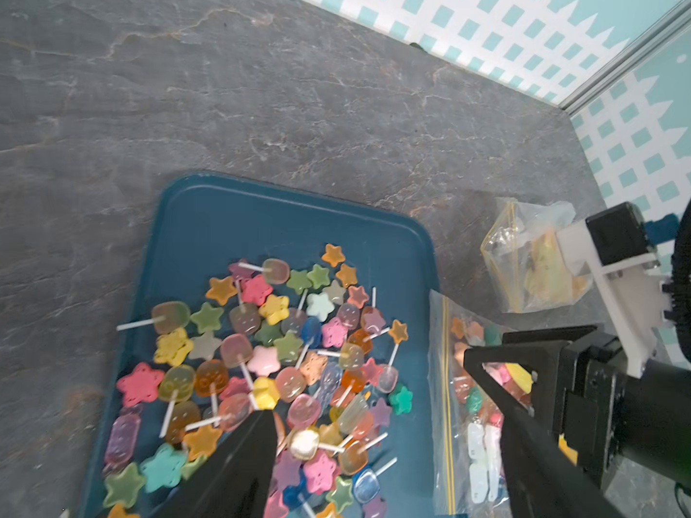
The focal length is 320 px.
### Check whether the distance from the camera to the point at [584, 63] exceeds 30 cm.
yes

### Tell me the distance from the camera to the point at [240, 146]. I need it in centimeters. Roughly is fine. Tell me briefly.
Around 33 cm.

### How far from the camera would you say the point at [190, 469] is in centimeters? Roughly is fine. Tell me briefly.
Estimated at 22 cm.

### For this photo, is the point at [500, 466] or the point at [149, 443] closer to the camera? Tell me briefly.
the point at [149, 443]

### Which one is closer to the lens, the point at [483, 481] or the point at [2, 360], in this image? Tell me briefly.
The point at [2, 360] is closer to the camera.

### Say how far the point at [500, 466] is from the point at [2, 360]. I need it in centimeters. Roughly is fine. Tell me briefly.
That's roughly 40 cm.

### What's the spatial distance between the point at [149, 443] and the point at [240, 146] in centimeters? Roughly is fine. Tell me briefly.
Best guess: 24 cm.

